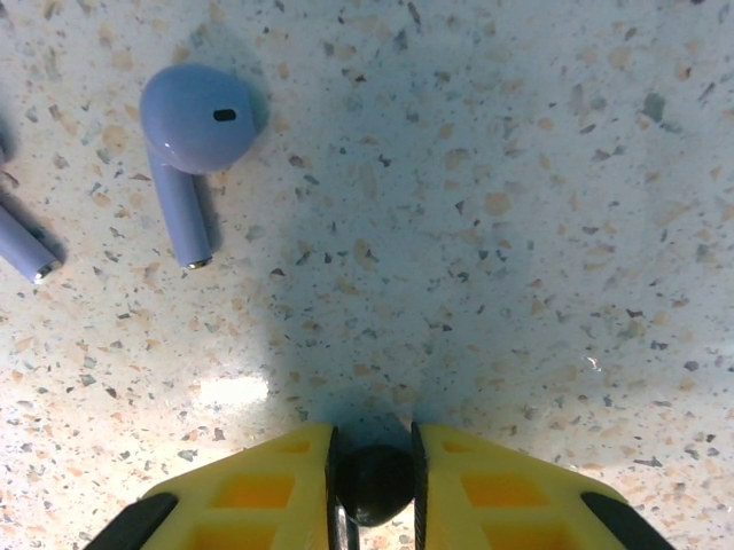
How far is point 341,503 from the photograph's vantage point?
89 millimetres

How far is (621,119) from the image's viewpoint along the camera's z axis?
0.227 ft

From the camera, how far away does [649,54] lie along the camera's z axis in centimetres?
6.6

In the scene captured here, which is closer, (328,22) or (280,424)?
(328,22)

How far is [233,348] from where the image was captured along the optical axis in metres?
0.089

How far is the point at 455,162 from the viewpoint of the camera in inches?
2.89

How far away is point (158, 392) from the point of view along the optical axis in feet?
0.307

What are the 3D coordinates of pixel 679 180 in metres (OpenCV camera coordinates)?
(0.050, -0.016, 0.072)

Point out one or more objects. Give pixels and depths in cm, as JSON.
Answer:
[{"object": "black earbud", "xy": [373, 482], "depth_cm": 8.7}]

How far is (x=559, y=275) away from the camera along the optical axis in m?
0.078

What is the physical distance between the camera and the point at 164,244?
0.270 feet

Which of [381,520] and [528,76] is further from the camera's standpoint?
[381,520]

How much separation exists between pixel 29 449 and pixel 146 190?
7.1 cm

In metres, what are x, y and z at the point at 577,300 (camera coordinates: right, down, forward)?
(0.037, 0.004, 0.080)

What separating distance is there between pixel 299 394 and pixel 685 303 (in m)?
0.073

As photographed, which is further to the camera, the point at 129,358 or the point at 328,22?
the point at 129,358

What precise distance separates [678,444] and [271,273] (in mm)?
86

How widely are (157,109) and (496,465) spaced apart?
0.074m
